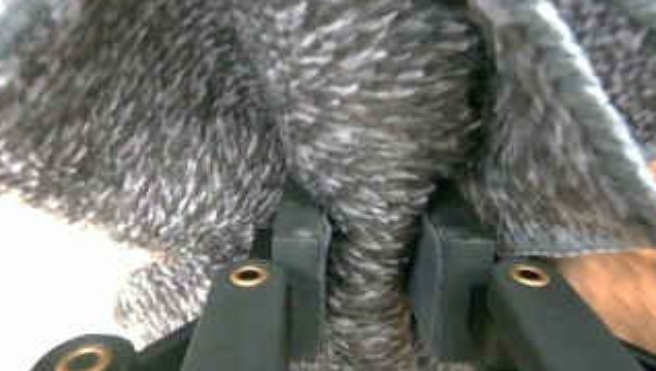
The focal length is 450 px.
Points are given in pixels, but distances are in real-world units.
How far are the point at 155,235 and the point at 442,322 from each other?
6.0cm

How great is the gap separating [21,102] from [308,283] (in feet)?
0.182

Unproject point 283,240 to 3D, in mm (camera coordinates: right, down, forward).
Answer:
(-8, 10, 79)

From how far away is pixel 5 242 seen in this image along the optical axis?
165 millimetres

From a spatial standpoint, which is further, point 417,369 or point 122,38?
point 417,369

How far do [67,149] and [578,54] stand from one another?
0.284 feet

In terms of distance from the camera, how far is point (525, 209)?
0.296 feet

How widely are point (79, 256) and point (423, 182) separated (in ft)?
0.437

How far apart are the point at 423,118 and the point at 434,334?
0.039 meters

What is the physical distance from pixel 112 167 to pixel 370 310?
0.195 feet

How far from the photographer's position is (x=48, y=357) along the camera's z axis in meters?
0.059

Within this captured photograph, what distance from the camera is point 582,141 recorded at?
2.93 inches

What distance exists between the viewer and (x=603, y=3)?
7.1 cm

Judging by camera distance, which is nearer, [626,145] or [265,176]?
[626,145]

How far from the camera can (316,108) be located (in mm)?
80

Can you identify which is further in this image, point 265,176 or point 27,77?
point 265,176

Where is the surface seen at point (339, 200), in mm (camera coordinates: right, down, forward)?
(2, 3, 87)

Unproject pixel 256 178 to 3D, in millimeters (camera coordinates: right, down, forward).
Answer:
(-16, -2, 100)

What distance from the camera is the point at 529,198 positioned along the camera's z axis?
0.089 m

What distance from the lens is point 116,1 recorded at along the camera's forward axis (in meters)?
0.069

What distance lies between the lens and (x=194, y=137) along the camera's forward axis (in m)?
0.091
